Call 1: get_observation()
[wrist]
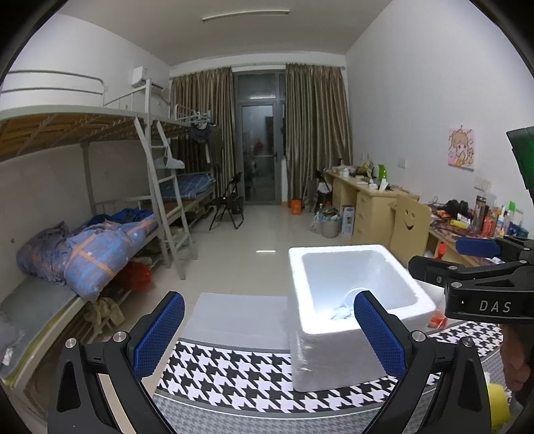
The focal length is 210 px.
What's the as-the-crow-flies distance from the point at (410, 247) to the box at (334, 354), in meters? 1.14
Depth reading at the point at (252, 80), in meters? 3.07
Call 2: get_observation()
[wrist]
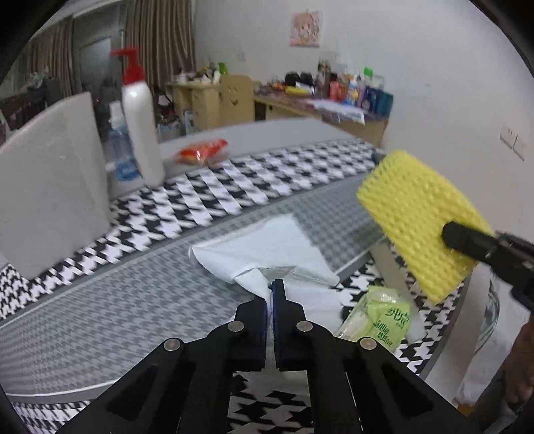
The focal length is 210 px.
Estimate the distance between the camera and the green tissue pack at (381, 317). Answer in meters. 0.11
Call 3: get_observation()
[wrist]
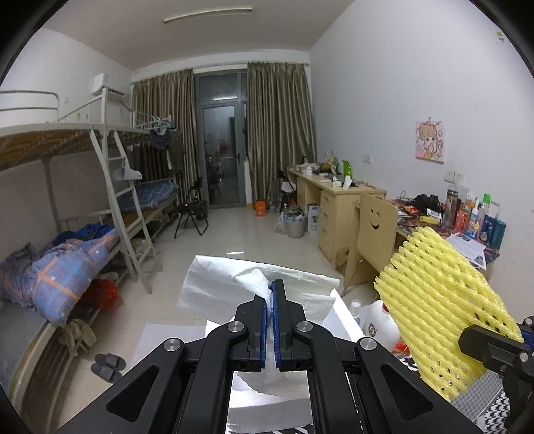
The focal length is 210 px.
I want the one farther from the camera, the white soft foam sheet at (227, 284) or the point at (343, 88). point at (343, 88)
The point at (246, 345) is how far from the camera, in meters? 0.07
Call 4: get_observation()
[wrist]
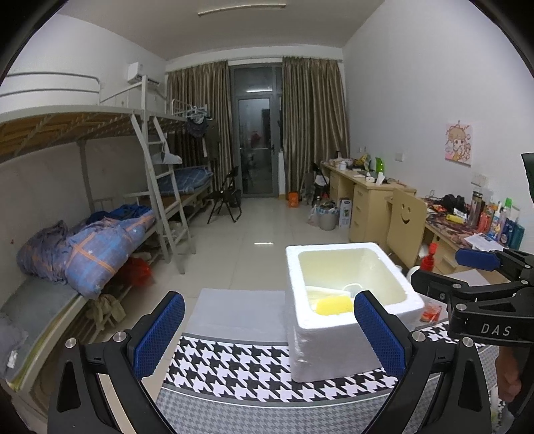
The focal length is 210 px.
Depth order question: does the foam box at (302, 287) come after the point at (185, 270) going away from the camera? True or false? False
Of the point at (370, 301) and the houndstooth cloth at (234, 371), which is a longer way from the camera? houndstooth cloth at (234, 371)
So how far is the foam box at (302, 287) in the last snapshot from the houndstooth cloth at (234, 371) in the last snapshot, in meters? 0.20
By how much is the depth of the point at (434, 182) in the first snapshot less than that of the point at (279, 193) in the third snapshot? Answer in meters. 1.91
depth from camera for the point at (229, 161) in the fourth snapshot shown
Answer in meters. 3.50
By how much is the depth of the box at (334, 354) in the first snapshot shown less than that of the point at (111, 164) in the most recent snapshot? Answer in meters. 1.78
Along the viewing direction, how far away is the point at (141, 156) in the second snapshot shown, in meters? 0.21
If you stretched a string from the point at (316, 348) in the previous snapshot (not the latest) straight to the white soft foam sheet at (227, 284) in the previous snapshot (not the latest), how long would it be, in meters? 0.07
